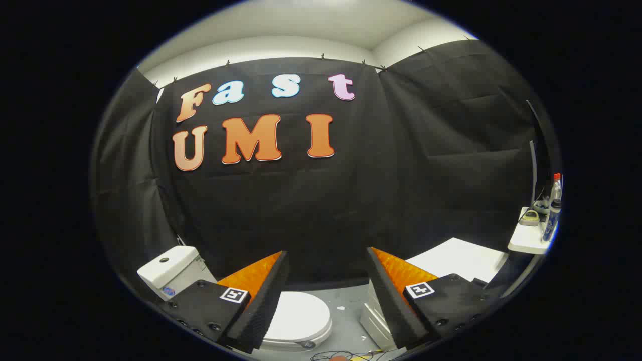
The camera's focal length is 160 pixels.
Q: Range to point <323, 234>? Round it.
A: 107 centimetres
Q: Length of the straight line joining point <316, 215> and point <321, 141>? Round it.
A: 58 centimetres
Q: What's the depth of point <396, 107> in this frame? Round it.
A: 123 centimetres
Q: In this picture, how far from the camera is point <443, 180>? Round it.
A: 101 centimetres
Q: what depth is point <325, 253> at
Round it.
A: 107 centimetres
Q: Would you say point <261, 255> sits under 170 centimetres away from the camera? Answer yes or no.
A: yes
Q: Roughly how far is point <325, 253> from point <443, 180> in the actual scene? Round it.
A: 107 centimetres
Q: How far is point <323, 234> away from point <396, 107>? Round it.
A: 139 centimetres
